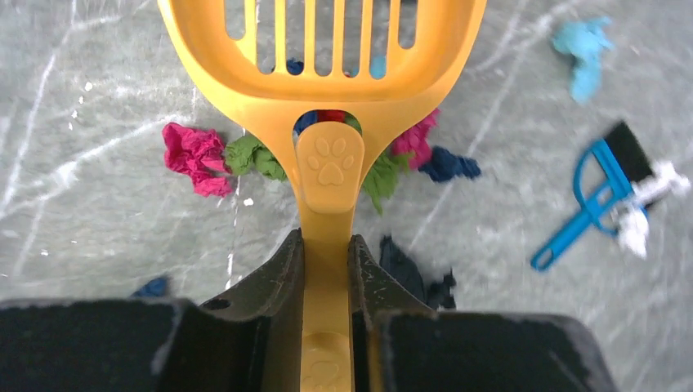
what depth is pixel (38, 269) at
About 24.5 centimeters from the camera.
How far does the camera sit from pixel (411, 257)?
Approximately 30.9 centimeters.
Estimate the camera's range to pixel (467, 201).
About 31.1 centimeters from the camera.
